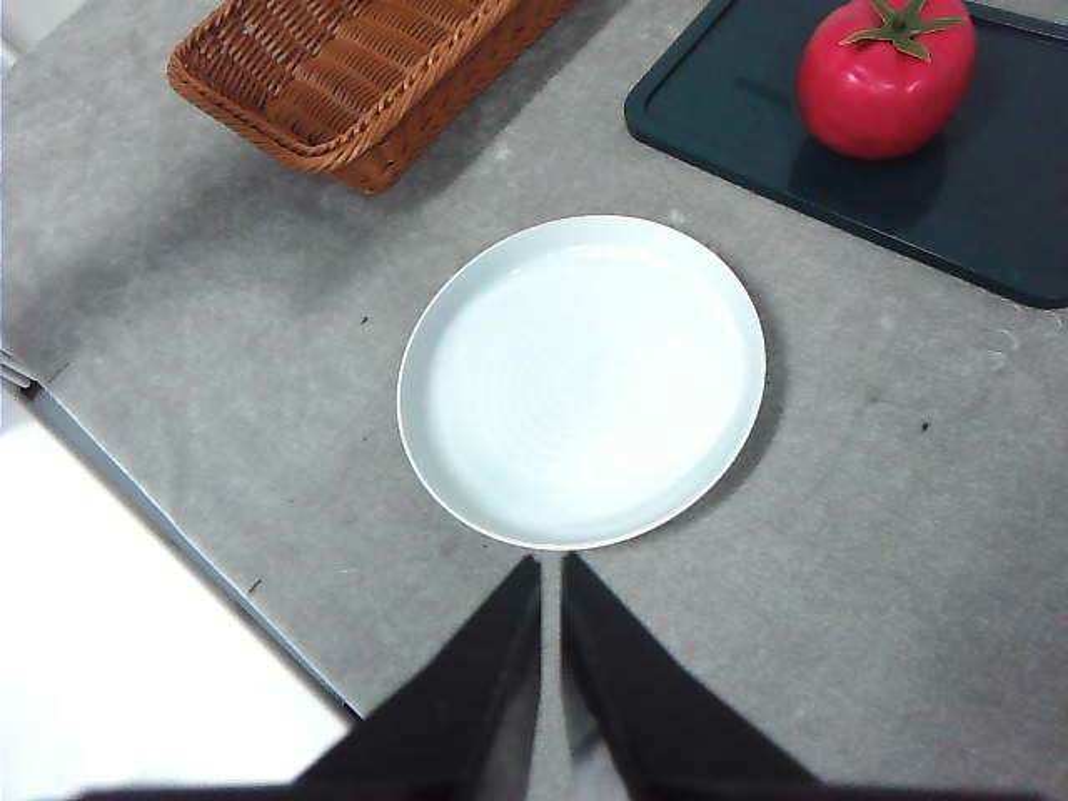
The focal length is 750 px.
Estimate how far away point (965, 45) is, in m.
0.346
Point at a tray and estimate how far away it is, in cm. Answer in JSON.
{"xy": [1002, 186], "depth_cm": 37.2}
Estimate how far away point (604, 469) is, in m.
0.361
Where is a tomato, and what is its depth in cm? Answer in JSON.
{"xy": [885, 79], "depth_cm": 34.6}
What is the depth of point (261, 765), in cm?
34.5
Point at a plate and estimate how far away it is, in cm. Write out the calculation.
Location: (583, 377)
Endpoints: (412, 467), (750, 299)
Apparent span = sqrt((750 - 412)^2 + (467 - 299)^2) = 377 px
Real span: about 18.5 cm
Distance from the camera = focal length * real span / apparent span = 750 * 18.5 / 377 = 36.8 cm
